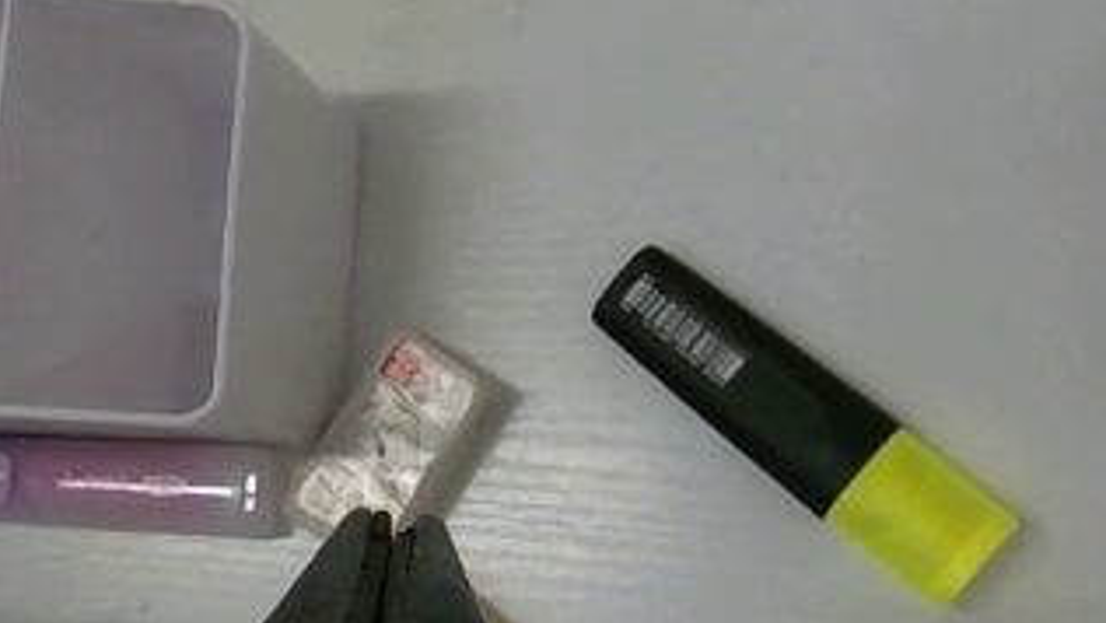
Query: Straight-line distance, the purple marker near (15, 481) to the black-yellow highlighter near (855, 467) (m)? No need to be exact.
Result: 0.22 m
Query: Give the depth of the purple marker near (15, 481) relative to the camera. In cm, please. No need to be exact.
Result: 37 cm
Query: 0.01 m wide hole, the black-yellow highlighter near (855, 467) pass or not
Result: nope
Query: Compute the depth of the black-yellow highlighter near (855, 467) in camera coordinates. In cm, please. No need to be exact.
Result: 30 cm
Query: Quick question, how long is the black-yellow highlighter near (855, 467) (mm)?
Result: 104 mm
